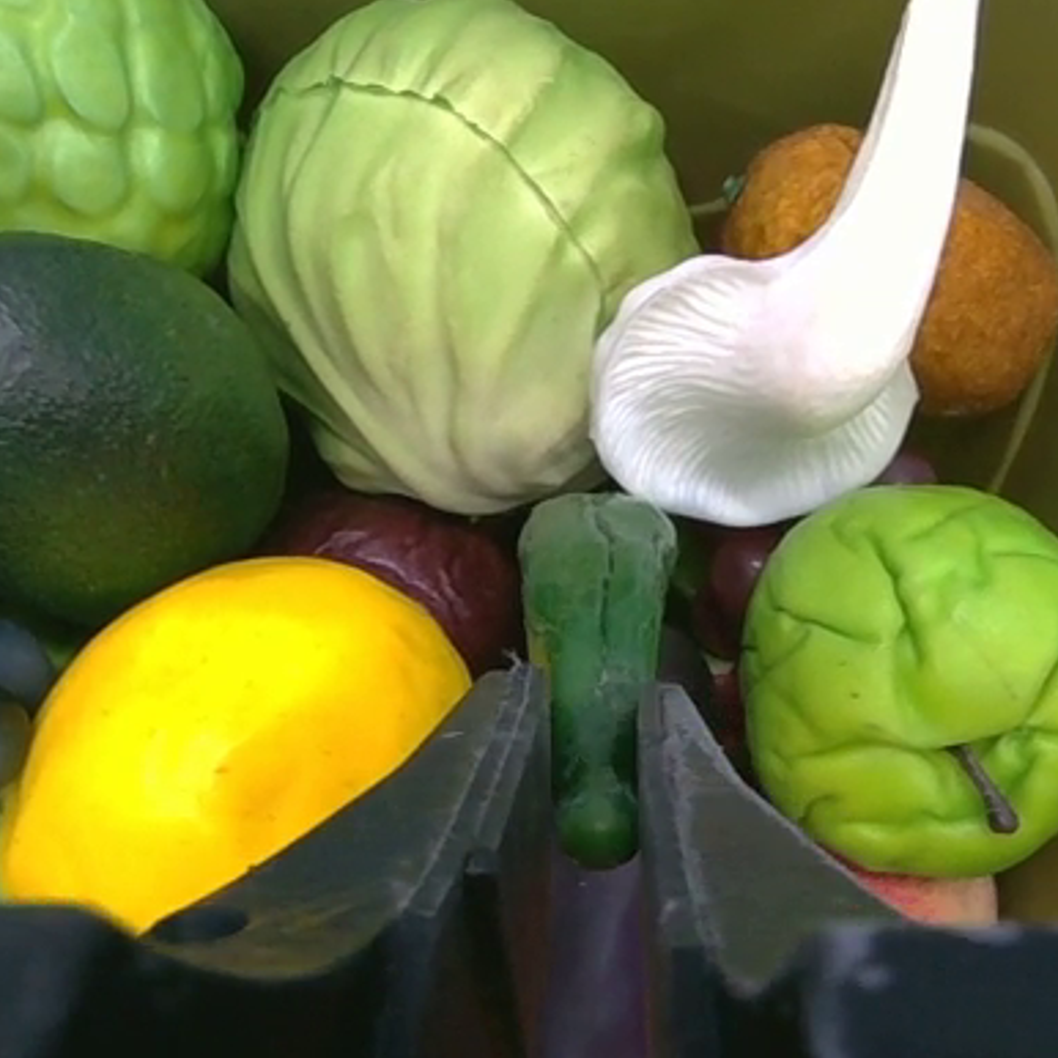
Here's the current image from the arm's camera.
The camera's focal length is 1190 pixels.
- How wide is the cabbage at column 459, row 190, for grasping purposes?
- 7.0 cm
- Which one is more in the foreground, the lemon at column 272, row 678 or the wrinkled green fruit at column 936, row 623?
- The lemon
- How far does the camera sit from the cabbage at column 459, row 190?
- 19.5 cm
